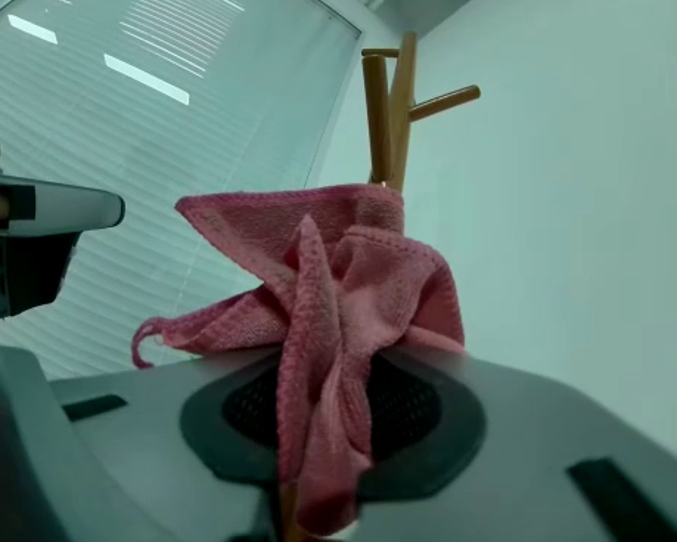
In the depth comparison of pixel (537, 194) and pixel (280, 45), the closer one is pixel (537, 194).
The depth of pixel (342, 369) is 4 inches.
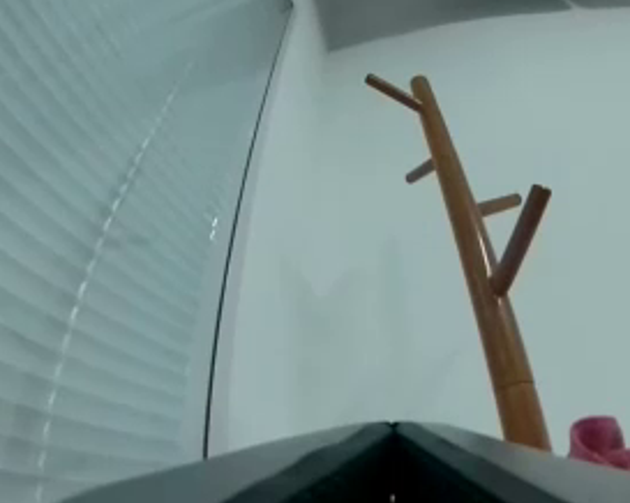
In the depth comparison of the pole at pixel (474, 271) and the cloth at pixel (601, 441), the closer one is the cloth.
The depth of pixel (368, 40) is 45 inches.
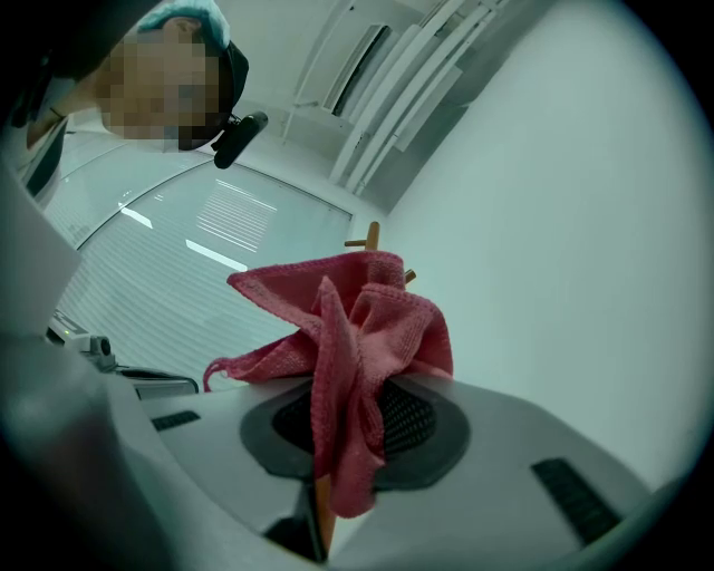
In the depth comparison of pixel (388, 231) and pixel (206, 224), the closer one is pixel (206, 224).
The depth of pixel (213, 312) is 16 inches.
